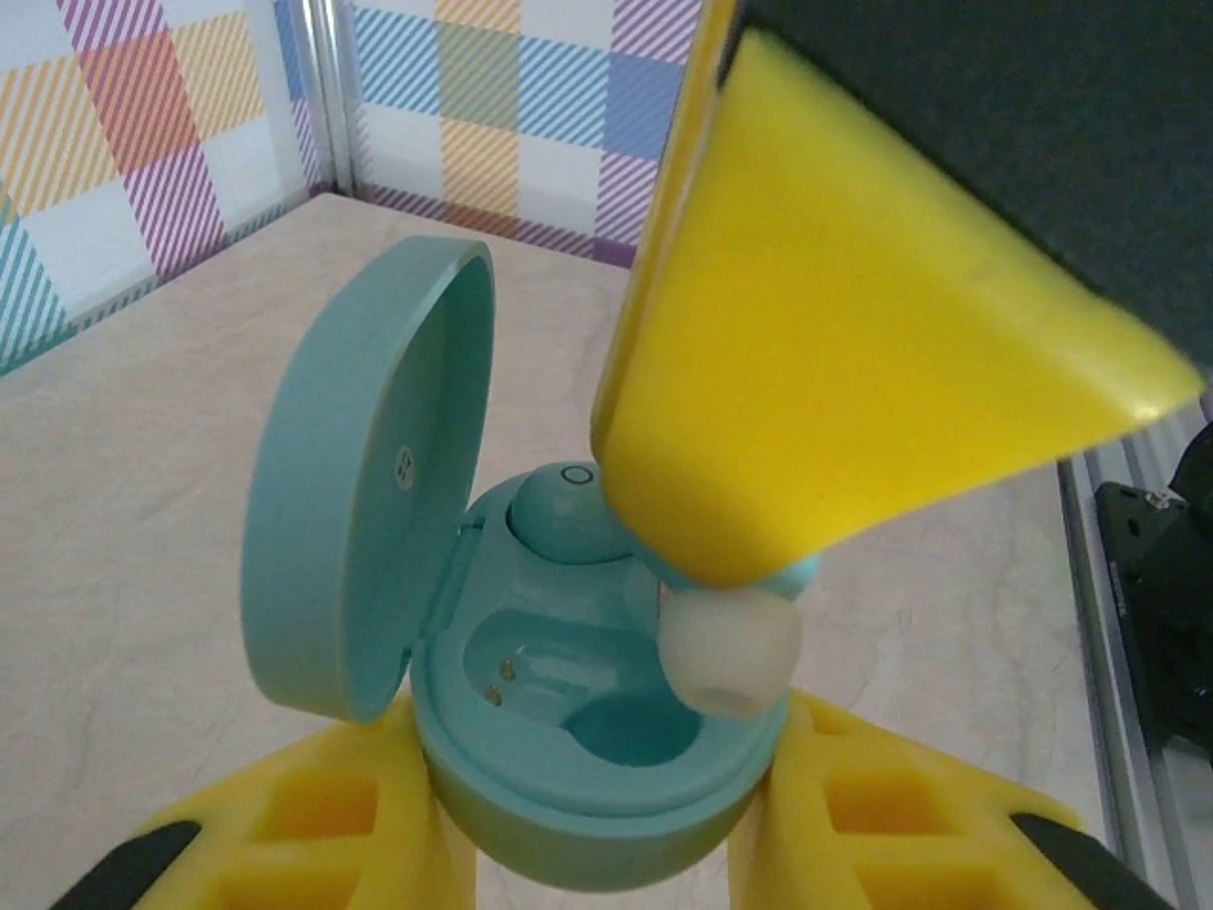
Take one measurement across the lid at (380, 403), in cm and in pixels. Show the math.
Actual span ≈ 4.7 cm
Edges: (304, 707), (422, 238)
Span in pixels = √((422 − 304)² + (707 − 238)²) = 484 px
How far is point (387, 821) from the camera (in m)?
0.06
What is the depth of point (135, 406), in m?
0.50
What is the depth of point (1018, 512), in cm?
49.0
